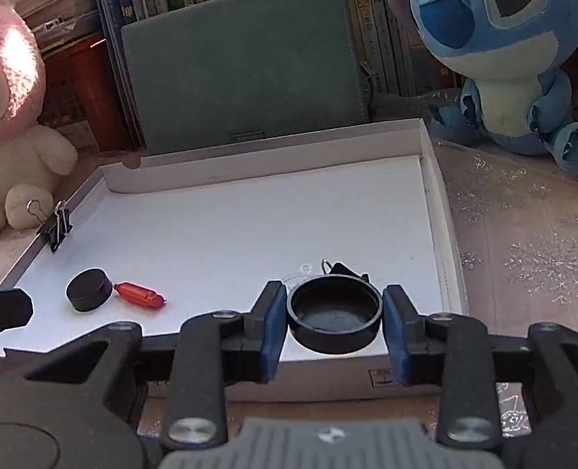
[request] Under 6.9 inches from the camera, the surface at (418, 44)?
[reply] no
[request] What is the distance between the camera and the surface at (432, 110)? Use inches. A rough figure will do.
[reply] Approximately 15 inches.
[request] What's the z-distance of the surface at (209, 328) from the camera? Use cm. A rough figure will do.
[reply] The surface at (209, 328) sits about 10 centimeters away.
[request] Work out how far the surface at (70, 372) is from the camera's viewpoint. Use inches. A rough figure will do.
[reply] It's roughly 3 inches from the lens.
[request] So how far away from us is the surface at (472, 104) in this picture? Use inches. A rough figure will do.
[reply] The depth is 14 inches.
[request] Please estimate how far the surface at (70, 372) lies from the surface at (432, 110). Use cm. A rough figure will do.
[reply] About 36 centimeters.
